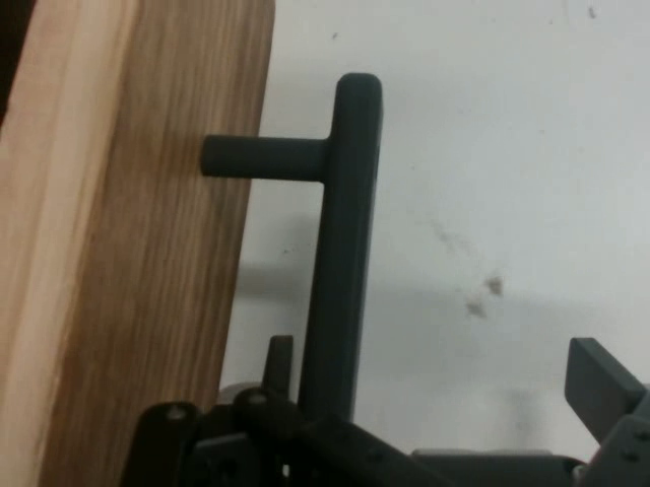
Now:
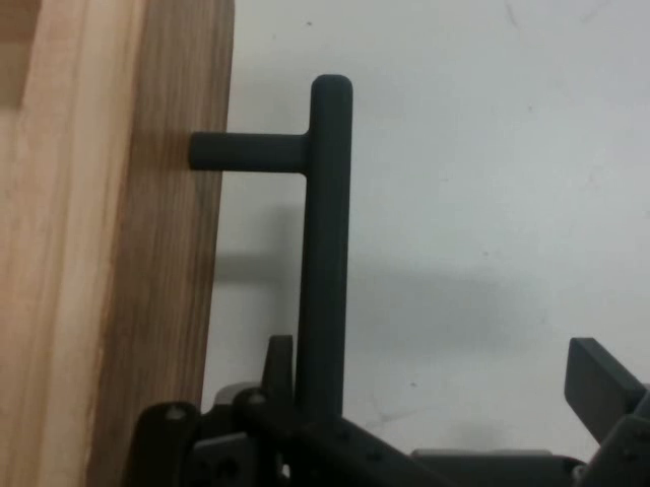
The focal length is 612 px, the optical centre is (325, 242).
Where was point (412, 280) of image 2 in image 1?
out of view
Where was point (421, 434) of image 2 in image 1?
out of view
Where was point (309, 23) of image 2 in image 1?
out of view
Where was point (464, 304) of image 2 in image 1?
out of view
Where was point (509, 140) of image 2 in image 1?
out of view
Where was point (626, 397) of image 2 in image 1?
on the gripper
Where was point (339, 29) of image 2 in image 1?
out of view
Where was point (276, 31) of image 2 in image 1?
out of view
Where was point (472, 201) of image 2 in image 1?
out of view
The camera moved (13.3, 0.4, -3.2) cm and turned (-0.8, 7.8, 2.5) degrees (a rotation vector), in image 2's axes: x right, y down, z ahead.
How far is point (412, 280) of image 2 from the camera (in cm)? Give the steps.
Match in image 1: out of view, so can't triangulate
Estimated depth: about 27.1 cm
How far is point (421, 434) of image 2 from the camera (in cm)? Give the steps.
Match in image 1: out of view, so can't triangulate
Estimated depth: about 25.4 cm
